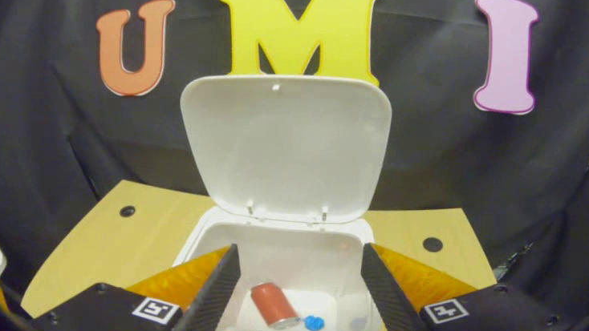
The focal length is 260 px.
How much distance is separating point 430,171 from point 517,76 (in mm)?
339

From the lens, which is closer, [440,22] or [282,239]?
[282,239]

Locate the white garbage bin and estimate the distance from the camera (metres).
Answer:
[213,239], 0.290 metres

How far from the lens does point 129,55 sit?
0.542 meters

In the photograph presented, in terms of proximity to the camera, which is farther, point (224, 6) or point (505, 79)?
point (224, 6)

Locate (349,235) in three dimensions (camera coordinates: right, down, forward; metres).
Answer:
(0.063, 0.093, 0.285)

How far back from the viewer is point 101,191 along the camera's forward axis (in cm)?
87.5

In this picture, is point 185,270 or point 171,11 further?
point 171,11

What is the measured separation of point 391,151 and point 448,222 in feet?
1.023

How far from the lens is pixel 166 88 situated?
573 mm

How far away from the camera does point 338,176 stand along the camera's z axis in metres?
0.252

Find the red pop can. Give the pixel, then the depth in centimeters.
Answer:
(271, 307), 35.8 centimeters

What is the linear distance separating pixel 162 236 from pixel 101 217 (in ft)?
0.792

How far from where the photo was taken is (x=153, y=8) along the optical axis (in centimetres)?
46.5

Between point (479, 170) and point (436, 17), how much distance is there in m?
0.438

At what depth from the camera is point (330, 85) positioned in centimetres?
18.8

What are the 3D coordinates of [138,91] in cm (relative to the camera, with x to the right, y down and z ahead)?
(-43.9, -21.9, 59.1)

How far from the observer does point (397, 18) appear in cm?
39.6

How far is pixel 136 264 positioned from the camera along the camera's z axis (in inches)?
19.06
